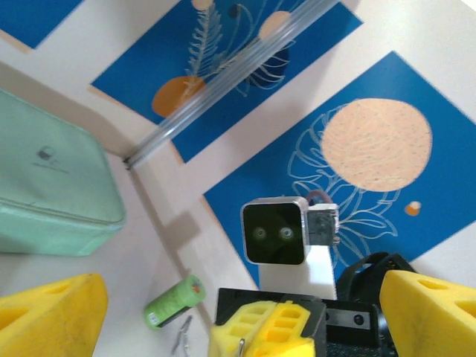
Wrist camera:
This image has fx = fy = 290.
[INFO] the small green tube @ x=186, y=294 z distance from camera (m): 0.50
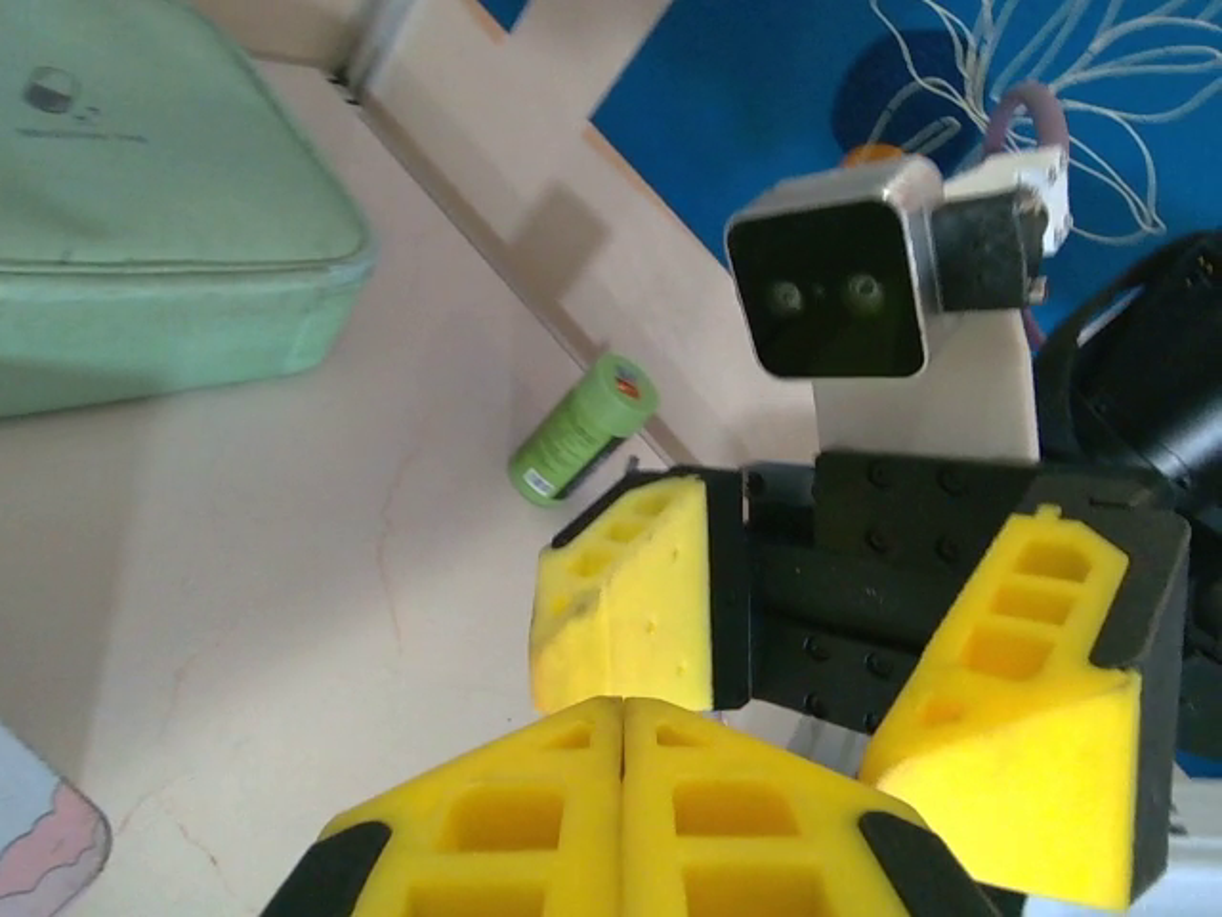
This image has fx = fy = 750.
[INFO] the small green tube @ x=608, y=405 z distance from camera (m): 0.46
